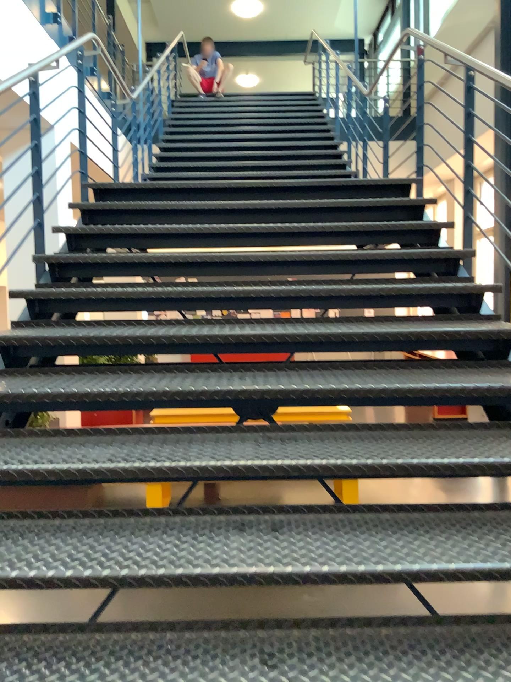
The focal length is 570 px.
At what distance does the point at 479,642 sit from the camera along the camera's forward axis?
1.34m

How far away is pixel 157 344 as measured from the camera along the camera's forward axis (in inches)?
86.3

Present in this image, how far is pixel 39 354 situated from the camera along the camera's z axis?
222 cm

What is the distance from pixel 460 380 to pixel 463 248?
130cm

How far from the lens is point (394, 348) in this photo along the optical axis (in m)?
2.22

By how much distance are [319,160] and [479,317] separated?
6.79ft

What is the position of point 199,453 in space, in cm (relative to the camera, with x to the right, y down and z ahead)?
(-17, 37, 174)

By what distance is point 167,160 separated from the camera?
4.01 meters

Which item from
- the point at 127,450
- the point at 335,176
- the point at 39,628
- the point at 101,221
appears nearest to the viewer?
the point at 39,628

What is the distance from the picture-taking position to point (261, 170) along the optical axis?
3961 mm

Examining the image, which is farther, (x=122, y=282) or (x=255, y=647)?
(x=122, y=282)

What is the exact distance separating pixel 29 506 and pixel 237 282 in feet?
4.18

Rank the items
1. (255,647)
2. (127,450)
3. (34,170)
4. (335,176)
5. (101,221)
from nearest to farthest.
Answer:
(255,647) → (127,450) → (34,170) → (101,221) → (335,176)

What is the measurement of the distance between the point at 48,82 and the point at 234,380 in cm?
205

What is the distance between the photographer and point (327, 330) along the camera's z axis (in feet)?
7.46

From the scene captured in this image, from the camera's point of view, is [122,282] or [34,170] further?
[34,170]

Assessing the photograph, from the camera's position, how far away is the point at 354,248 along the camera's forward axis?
308cm

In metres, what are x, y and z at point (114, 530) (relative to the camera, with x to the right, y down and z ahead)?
(-0.38, 0.53, 1.54)

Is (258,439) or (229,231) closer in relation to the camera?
(258,439)

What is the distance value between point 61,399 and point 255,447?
0.73m

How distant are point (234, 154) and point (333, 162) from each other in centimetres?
72

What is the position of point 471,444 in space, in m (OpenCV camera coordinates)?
(0.66, 0.34, 1.74)

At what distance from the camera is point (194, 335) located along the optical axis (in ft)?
7.38
